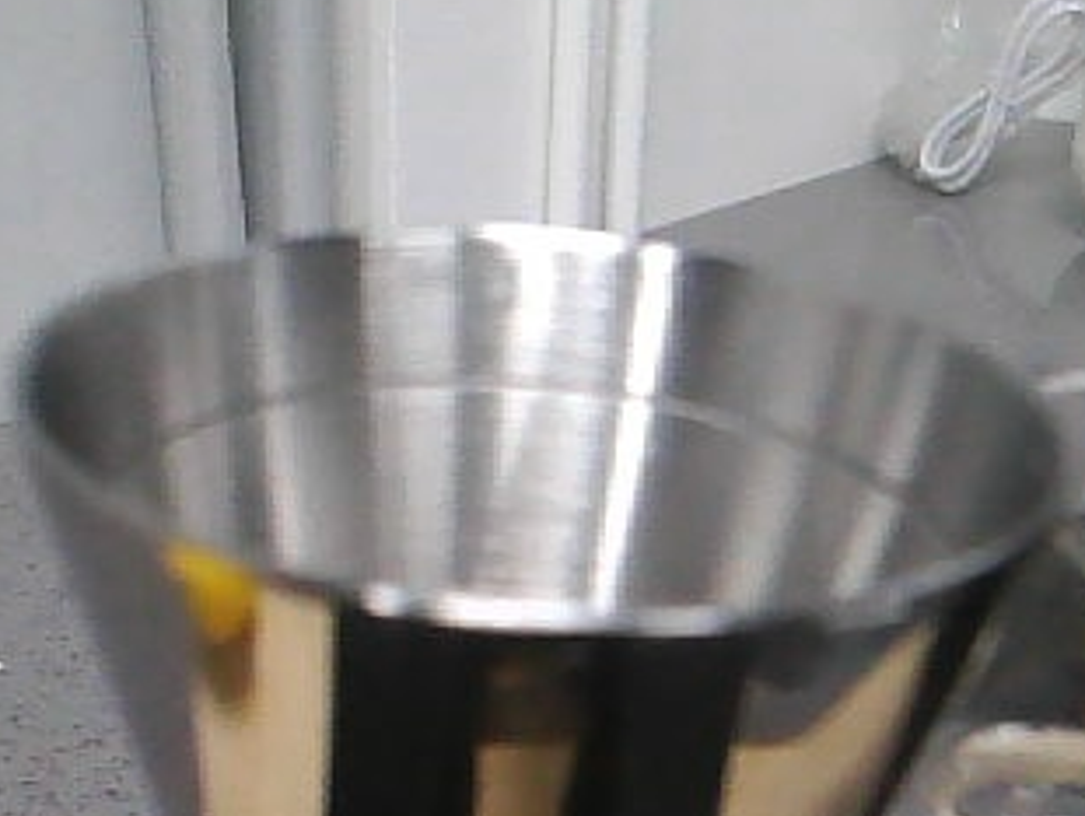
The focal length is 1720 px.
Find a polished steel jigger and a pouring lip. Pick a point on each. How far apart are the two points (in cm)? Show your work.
Polished steel jigger: pixel (530, 572), depth ≈ 10.7 cm
Pouring lip: pixel (897, 597), depth ≈ 6.2 cm
Offset across the image ≈ 1.2 cm
Depth offset = 10.7 − 6.2 = 4.5 cm
Distance = √(offset across the image² + depth offset²) = √(1.2² + 4.5²) = 4.7 cm
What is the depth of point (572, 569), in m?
0.108
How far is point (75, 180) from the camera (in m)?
0.651
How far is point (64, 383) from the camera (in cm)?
8.5
